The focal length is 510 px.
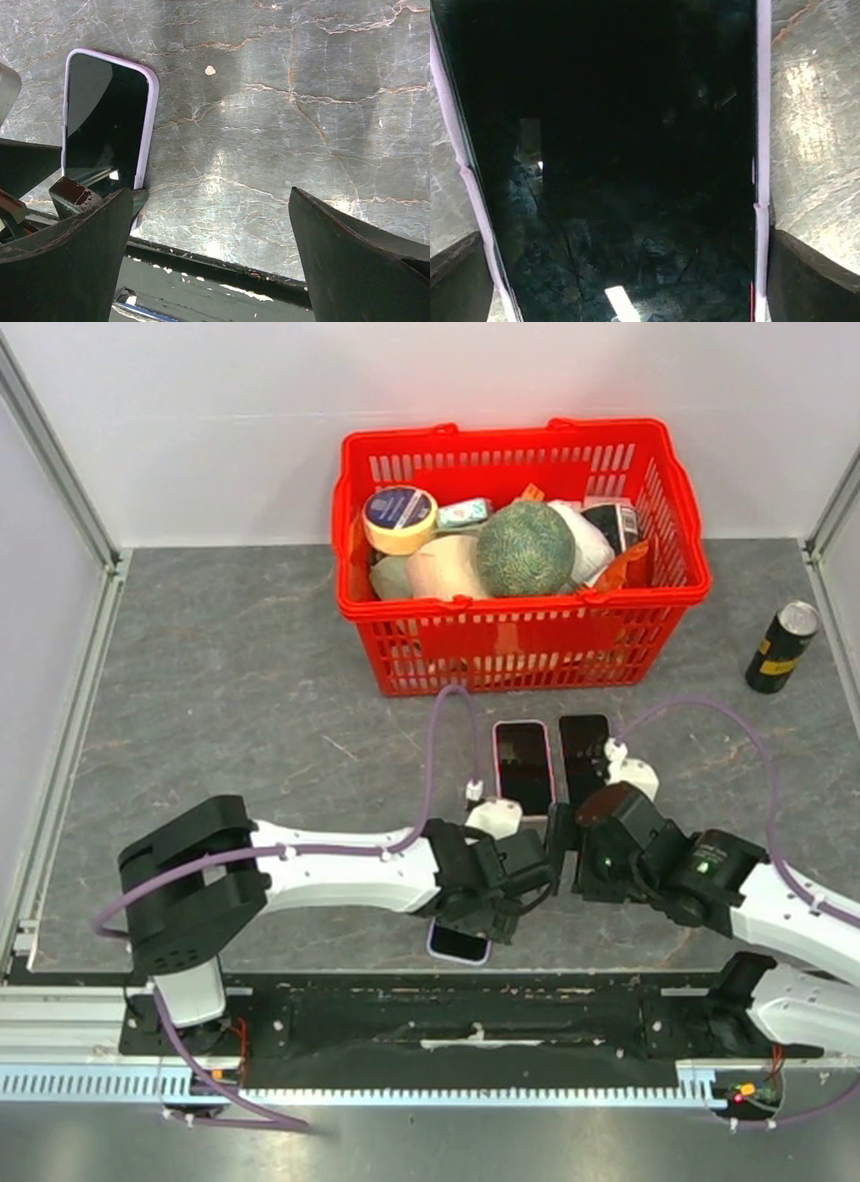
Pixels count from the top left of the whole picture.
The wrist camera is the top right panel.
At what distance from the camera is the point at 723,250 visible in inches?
5.50

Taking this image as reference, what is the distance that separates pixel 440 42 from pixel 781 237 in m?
0.10

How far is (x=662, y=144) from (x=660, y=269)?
38 mm

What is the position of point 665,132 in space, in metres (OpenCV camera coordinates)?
(0.005, -0.007, 0.125)

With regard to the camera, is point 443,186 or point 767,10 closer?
point 767,10

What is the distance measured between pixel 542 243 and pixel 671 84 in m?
0.06

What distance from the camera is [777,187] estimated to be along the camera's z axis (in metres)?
0.14

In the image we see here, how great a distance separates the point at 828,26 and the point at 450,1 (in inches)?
3.44

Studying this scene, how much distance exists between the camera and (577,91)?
0.12 metres

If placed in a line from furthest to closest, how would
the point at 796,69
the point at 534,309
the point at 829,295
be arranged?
1. the point at 534,309
2. the point at 796,69
3. the point at 829,295

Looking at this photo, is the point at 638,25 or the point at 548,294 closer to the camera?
the point at 638,25

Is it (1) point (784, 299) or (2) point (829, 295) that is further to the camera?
(1) point (784, 299)

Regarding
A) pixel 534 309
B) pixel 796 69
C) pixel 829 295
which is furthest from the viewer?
pixel 534 309

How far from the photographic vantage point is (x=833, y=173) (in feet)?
0.46

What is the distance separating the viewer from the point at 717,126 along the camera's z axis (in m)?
0.12

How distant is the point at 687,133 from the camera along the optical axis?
0.411ft

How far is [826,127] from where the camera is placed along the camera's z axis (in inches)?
5.33

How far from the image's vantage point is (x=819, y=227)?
15.0 cm

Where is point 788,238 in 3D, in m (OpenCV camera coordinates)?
(0.039, 0.021, 0.139)

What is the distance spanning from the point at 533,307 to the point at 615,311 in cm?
2.4

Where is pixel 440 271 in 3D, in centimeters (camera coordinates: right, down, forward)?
(-4.4, 2.4, 10.9)

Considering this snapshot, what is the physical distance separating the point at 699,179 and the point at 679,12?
0.136 feet

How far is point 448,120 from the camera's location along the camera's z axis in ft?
0.41
